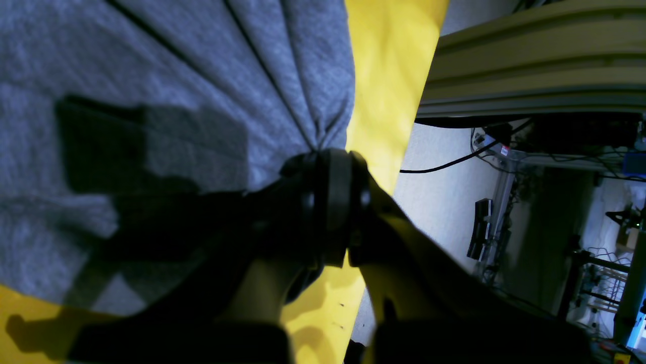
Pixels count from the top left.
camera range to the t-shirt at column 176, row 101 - 0.09 metres
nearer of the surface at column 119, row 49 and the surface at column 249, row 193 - the surface at column 119, row 49
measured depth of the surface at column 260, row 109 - 0.11 metres
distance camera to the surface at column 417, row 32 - 0.16 metres
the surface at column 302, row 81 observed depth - 0.11 metres
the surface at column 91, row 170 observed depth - 0.09 metres
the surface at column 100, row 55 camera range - 0.08 metres
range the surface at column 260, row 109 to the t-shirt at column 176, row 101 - 0.03 metres
